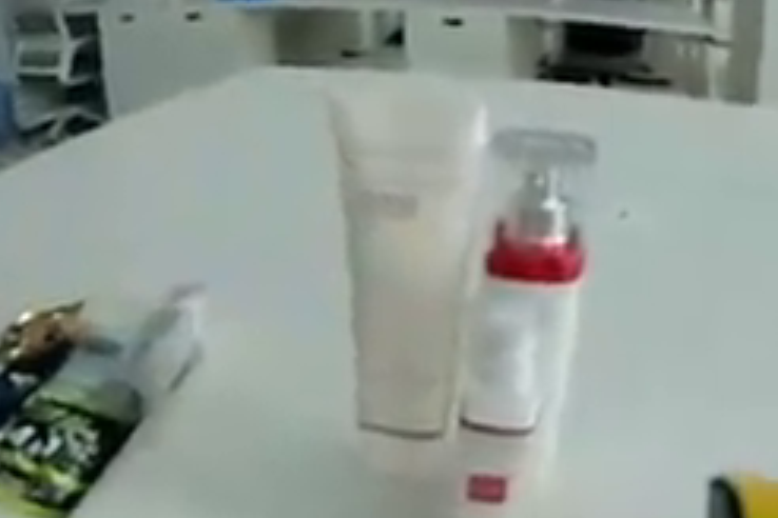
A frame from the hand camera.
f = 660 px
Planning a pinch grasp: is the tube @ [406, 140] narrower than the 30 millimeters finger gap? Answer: no
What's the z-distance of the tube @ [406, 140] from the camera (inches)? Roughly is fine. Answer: 9 inches
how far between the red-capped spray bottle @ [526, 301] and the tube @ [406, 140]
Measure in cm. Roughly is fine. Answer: 7 centimeters
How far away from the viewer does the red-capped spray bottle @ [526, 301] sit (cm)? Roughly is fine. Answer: 24 centimeters
